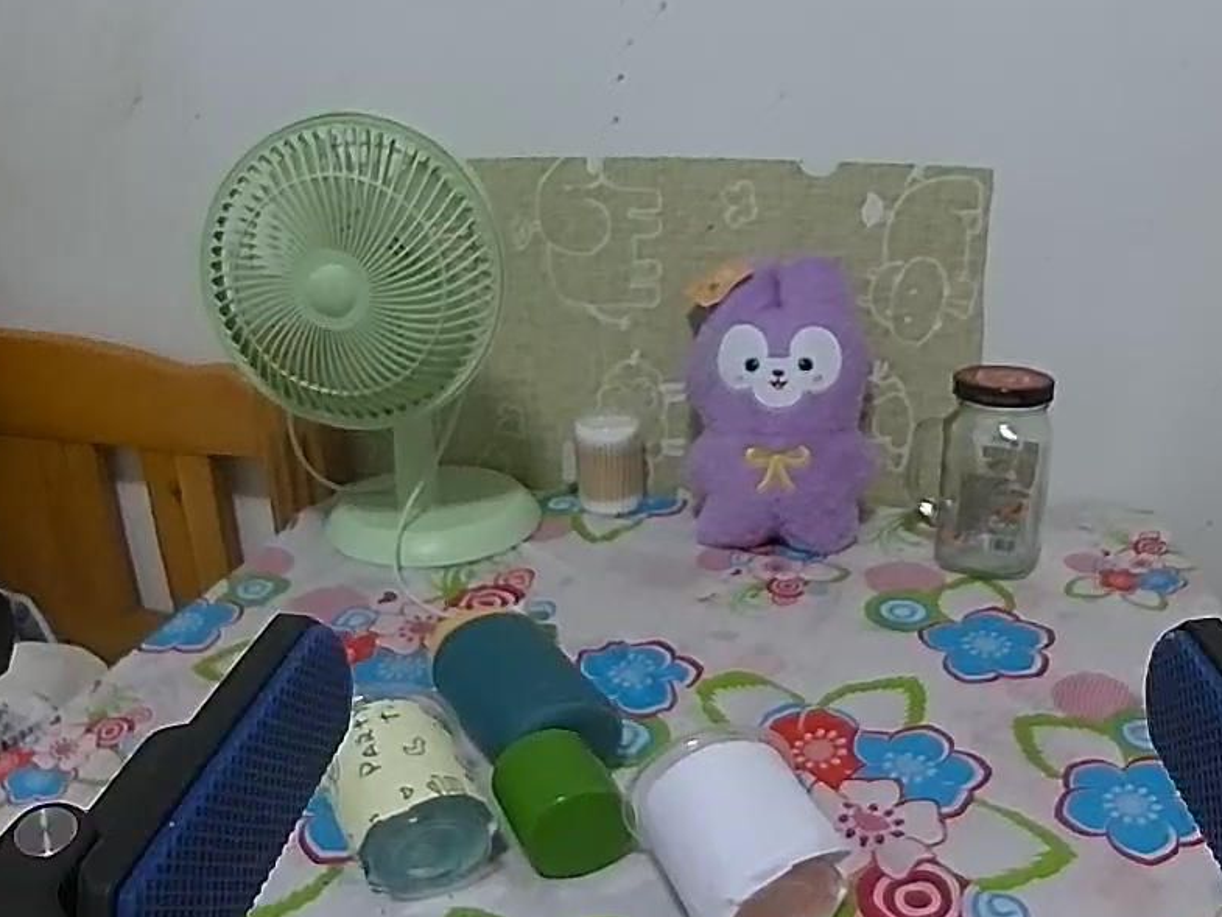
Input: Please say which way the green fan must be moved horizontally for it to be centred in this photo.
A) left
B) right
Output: B
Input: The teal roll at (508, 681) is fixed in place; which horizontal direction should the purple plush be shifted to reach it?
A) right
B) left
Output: B
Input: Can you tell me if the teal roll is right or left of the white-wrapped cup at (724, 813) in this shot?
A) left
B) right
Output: A
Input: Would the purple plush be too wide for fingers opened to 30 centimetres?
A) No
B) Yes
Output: A
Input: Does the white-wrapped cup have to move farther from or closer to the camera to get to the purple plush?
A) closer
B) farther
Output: B
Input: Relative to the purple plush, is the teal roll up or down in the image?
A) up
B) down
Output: B
